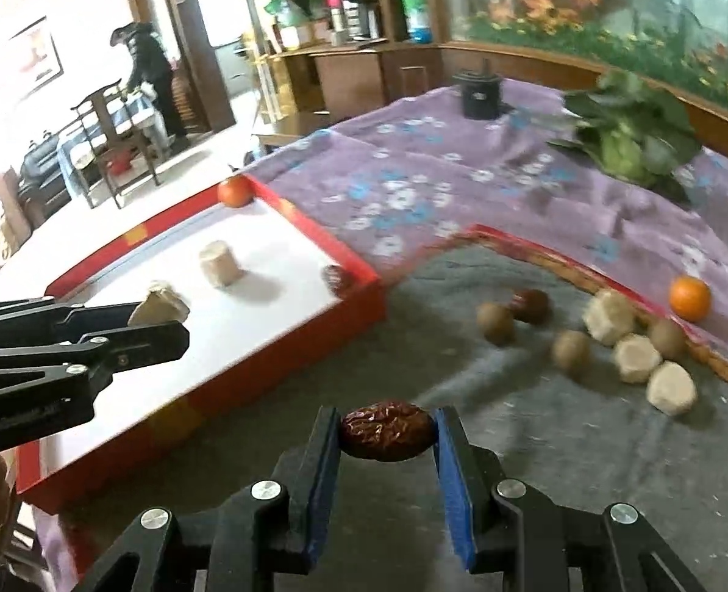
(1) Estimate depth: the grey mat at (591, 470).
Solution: 13.9 cm
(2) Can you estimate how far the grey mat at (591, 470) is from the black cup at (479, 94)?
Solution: 46.9 cm
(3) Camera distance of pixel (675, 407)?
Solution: 13.6 cm
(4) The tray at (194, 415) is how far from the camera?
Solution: 17.7 cm
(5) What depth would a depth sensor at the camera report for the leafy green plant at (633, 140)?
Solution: 27.0 cm
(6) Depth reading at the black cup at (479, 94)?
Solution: 44.1 cm
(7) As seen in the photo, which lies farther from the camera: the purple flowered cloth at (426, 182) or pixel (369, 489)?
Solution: the purple flowered cloth at (426, 182)
